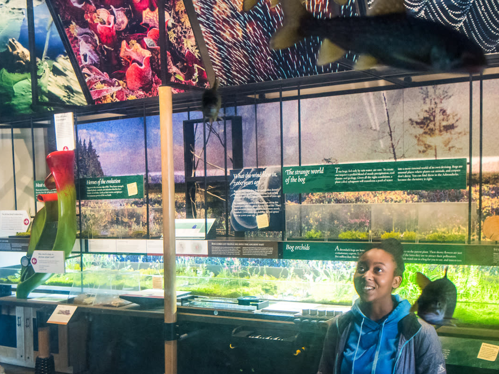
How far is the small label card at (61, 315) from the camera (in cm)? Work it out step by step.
Endpoints: (46, 322), (77, 306)
Real span ≈ 25.5 cm
Span in the image = sqrt((77 - 46)^2 + (322 - 306)^2) = 35 px
Focal length ≈ 520 px
Depth = focal length * real span / span in the image = 520 * 25.5 / 35 = 378.9 cm
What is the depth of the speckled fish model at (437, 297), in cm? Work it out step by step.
Endpoints: (445, 266), (445, 324)
Real span ≈ 32.1 cm
Span in the image = 324 - 266 = 58 px
Depth = focal length * real span / span in the image = 520 * 32.1 / 58 = 287.8 cm
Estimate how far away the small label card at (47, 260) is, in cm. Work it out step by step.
Endpoints: (30, 261), (64, 261)
Real span ≈ 26.1 cm
Span in the image = 64 - 30 = 34 px
Depth = focal length * real span / span in the image = 520 * 26.1 / 34 = 399.2 cm
